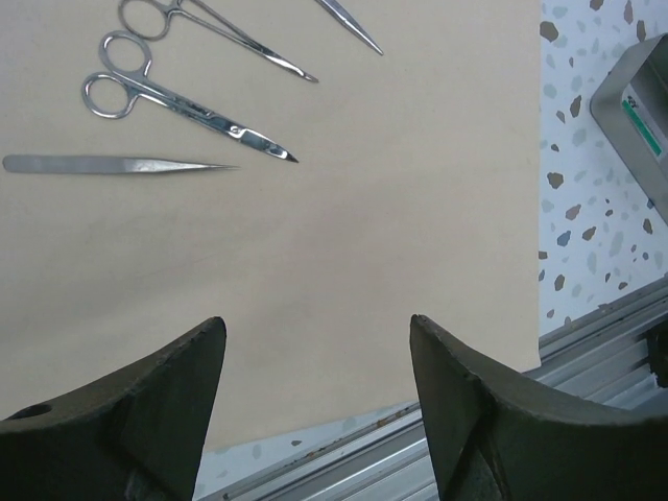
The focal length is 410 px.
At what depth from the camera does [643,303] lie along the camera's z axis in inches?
17.01

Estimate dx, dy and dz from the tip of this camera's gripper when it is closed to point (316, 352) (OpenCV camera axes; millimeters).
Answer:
(-10, 50, 161)

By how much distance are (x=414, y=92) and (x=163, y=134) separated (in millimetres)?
184

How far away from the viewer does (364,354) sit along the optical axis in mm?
323

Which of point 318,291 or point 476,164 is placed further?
point 476,164

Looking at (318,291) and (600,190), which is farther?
(600,190)

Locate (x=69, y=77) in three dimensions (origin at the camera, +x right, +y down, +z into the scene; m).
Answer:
(-0.159, -0.103, 0.236)

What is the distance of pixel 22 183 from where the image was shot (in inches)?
9.25

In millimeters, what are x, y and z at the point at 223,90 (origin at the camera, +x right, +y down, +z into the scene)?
(-77, -107, 265)

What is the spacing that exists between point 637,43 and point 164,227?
442 millimetres

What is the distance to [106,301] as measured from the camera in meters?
0.257

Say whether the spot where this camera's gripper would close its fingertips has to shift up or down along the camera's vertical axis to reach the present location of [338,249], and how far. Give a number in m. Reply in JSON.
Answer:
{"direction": "up", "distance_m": 0.027}

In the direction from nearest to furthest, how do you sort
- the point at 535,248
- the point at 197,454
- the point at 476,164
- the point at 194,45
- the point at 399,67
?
1. the point at 197,454
2. the point at 194,45
3. the point at 399,67
4. the point at 476,164
5. the point at 535,248

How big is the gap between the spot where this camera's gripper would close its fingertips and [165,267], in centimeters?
16.0

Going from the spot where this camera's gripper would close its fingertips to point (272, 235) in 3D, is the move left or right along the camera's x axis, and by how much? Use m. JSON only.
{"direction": "left", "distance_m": 0.040}

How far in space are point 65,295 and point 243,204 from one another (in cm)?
12.4

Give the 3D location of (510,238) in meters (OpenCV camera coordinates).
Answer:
(0.150, -0.014, 0.357)

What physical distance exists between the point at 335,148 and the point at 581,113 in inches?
9.63

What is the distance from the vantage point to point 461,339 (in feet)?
1.157

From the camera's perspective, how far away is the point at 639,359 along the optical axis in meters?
0.437

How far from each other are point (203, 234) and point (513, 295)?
0.270 metres

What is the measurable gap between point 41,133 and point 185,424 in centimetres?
21.8

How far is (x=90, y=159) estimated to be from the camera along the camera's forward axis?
24.5 cm

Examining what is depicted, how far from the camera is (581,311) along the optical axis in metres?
0.401

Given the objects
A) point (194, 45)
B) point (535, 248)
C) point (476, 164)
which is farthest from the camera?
point (535, 248)

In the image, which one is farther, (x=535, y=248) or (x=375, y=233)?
(x=535, y=248)

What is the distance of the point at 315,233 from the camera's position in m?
0.298
